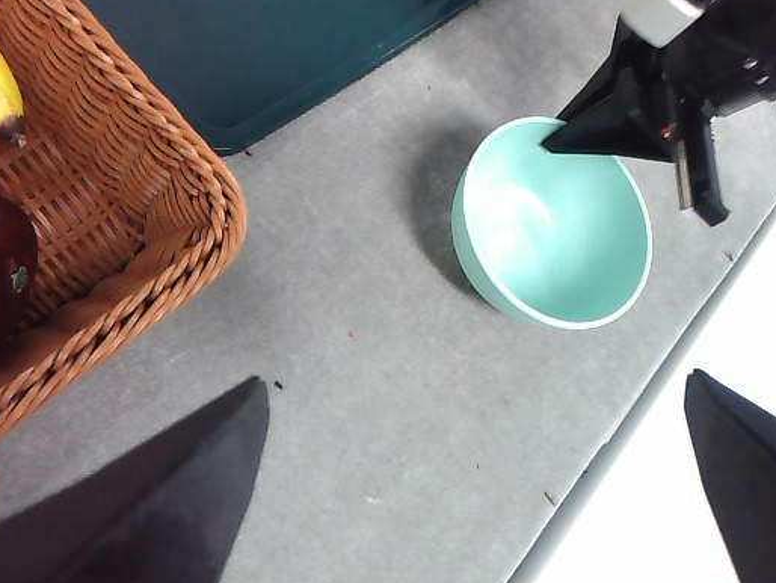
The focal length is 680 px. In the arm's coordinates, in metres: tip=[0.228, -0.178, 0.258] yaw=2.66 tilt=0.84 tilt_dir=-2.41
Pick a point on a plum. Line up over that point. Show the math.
Plum: at (3, 269)
Where the gripper would land: (304, 478)
Gap right in the image ≈ -0.127 m
Gap up in the image ≈ 0.071 m
Image right, in the arm's axes = (cos(yaw), sin(yaw)) = (cos(2.66), sin(2.66)) = (-0.886, 0.463)
Image up, in the arm's axes = (-sin(yaw), cos(yaw)) = (-0.463, -0.886)
Move = gap right * image right + gap up * image up = -0.127 * (-0.886, 0.463) + 0.071 * (-0.463, -0.886) = (0.080, -0.122) m
Target = tip + move = (0.228, -0.178) + (0.080, -0.122) = (0.308, -0.300) m
Distance to move = sqrt(0.080^2 + (-0.122)^2) = 0.146 m
Lined up before the move (within 0.02 m)? 0.146 >= 0.02, so no
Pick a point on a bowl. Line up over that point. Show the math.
Bowl: at (551, 222)
Where the gripper would land: (304, 478)
Gap right in the image ≈ 0.137 m
Gap up in the image ≈ 0.153 m
Image right, in the arm's axes = (cos(yaw), sin(yaw)) = (cos(2.66), sin(2.66)) = (-0.886, 0.463)
Image up, in the arm's axes = (-sin(yaw), cos(yaw)) = (-0.463, -0.886)
Move = gap right * image right + gap up * image up = 0.137 * (-0.886, 0.463) + 0.153 * (-0.463, -0.886) = (-0.192, -0.072) m
Target = tip + move = (0.228, -0.178) + (-0.192, -0.072) = (0.036, -0.250) m
Distance to move = sqrt((-0.192)^2 + (-0.072)^2) = 0.205 m
Lined up before the move (within 0.02 m)? 0.205 >= 0.02, so no
